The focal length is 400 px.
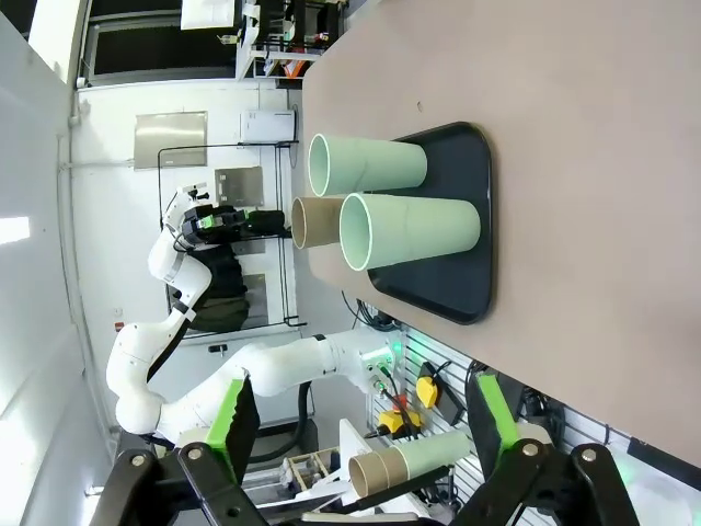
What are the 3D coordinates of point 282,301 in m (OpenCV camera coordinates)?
(-0.747, 0.301, 4.152)

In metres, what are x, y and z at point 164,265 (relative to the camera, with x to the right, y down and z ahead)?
(-0.488, -0.020, 0.955)

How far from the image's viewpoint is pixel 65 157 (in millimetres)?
3286

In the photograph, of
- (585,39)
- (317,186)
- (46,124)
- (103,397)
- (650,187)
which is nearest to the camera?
(650,187)

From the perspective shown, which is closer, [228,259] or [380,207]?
[380,207]

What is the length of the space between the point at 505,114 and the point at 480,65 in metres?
0.079

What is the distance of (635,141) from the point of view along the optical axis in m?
0.268

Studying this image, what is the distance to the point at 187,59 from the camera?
3665 millimetres

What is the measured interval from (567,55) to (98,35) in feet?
16.176

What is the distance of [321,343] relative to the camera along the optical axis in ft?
3.229

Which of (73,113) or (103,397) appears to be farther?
(103,397)

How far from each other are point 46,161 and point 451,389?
3.981 m

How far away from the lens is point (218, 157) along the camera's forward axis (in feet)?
12.648

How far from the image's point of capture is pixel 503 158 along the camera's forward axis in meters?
0.424

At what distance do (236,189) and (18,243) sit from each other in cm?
225.2

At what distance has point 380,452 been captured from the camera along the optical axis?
719 mm

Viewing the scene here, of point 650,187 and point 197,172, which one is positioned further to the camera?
point 197,172

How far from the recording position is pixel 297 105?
4039 millimetres

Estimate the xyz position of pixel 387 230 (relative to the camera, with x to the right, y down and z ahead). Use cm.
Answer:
(3.6, -4.4, 41.2)

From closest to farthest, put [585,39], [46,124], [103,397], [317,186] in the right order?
[585,39], [317,186], [46,124], [103,397]

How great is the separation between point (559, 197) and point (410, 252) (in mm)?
174

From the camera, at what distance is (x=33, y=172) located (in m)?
2.622

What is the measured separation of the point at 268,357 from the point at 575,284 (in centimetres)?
71.0
